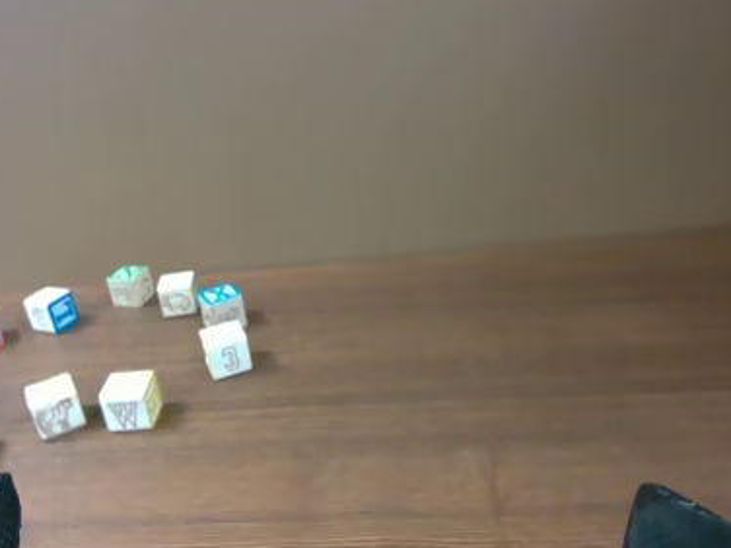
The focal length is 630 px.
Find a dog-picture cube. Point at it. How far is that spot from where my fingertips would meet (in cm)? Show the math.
Where the fingertips would meet: at (321, 513), depth ≈ 9.5 cm
Dog-picture cube: at (226, 350), depth ≈ 46.3 cm
Ahead = object depth - fingertip depth = 46.3 - 9.5 = 36.8 cm
Right of the fingertips ≈ -7.0 cm
Down from the fingertips ≈ 1.5 cm
Total distance = √(ahead² + right² + down²) = √(36.8² + (-7.0)² + 1.5²) = 37.5 cm
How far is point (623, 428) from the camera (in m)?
0.375
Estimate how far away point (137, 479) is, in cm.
37.8
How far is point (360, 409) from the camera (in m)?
0.420
